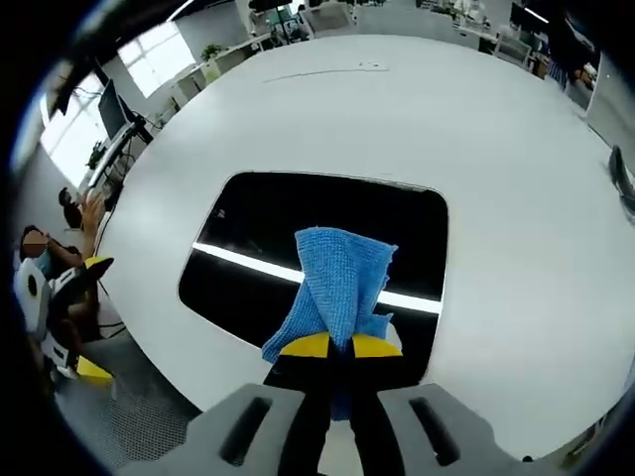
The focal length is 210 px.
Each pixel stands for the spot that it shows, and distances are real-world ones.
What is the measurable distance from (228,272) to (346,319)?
11.7cm

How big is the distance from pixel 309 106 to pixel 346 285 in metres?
0.288

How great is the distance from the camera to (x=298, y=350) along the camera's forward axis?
0.278 feet

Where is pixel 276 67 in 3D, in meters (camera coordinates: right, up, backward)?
(-0.154, 0.511, -0.447)

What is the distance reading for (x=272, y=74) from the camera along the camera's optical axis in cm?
41.3

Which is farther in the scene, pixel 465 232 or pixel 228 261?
pixel 228 261

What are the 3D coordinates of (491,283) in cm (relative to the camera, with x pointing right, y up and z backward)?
(13.0, -3.4, -12.7)

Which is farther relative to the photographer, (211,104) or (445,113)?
(211,104)

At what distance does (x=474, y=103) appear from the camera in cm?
23.2

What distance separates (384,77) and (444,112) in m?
0.156

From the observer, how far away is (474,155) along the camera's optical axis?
0.182m

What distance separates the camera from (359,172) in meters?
0.193

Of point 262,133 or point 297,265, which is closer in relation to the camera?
point 297,265

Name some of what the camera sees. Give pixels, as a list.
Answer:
- mirror (249, 228)

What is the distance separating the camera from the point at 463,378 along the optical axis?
0.337 ft

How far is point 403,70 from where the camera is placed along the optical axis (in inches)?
12.22

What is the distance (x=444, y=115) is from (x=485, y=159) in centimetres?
9.3

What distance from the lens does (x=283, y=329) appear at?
4.62 inches
